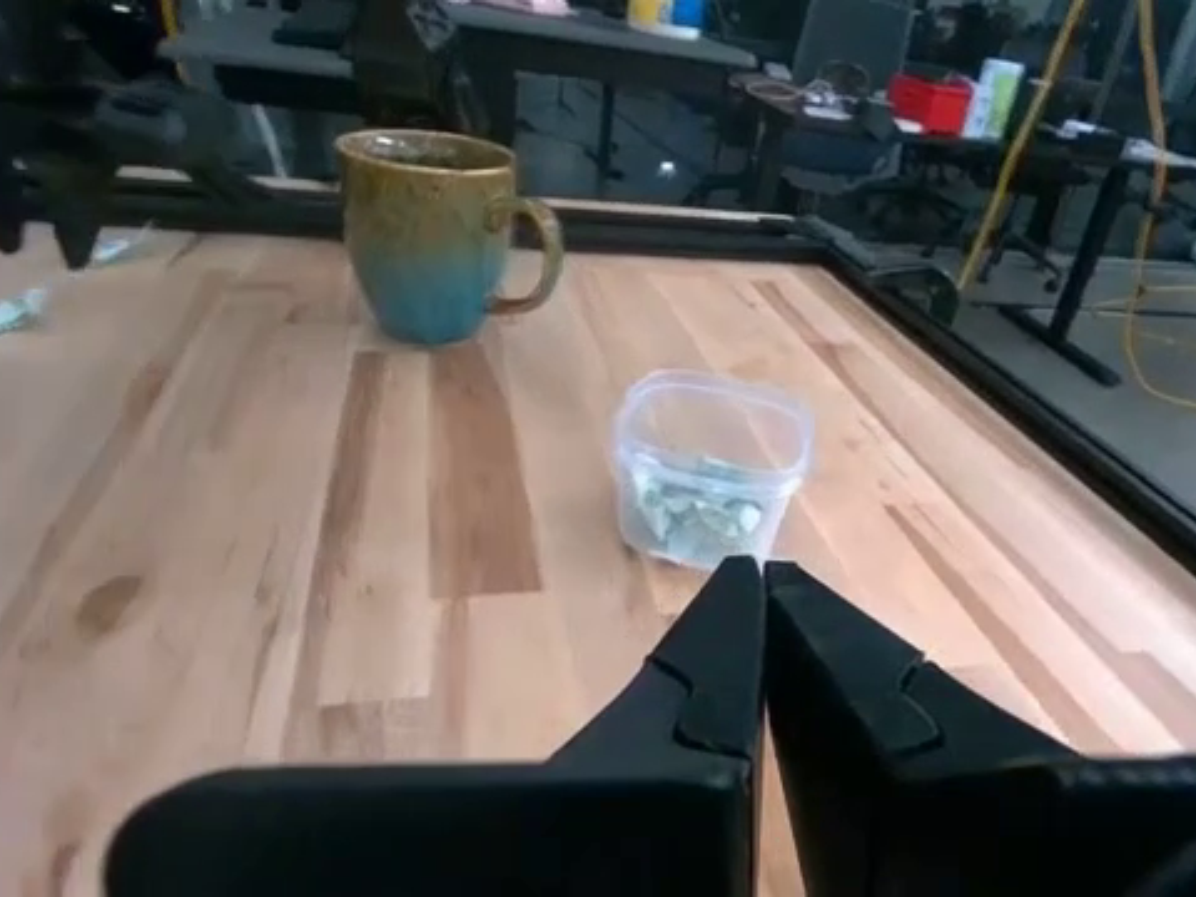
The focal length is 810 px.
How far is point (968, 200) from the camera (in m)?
3.621
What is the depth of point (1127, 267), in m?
3.821
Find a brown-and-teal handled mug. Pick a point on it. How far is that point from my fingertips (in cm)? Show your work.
Where the fingertips would meet: pixel (772, 590), depth ≈ 10.9 cm
Brown-and-teal handled mug: pixel (434, 203), depth ≈ 44.1 cm
Forward = object depth − fingertip depth = 44.1 − 10.9 = 33.2 cm
Right of the fingertips ≈ -15.3 cm
Down from the fingertips ≈ -15.6 cm
Total distance = √(forward² + right² + down²) = √(33.2² + (-15.3)² + (-15.6)²) = 39.7 cm
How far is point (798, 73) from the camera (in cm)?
317.0
